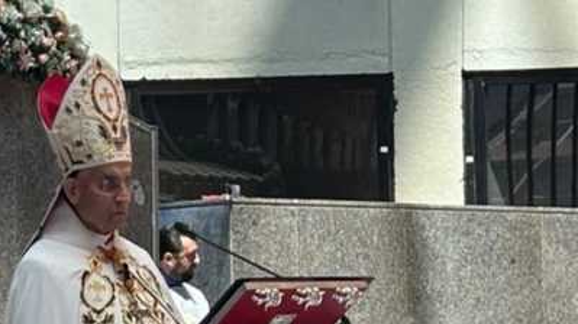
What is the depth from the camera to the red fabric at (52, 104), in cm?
1343.3
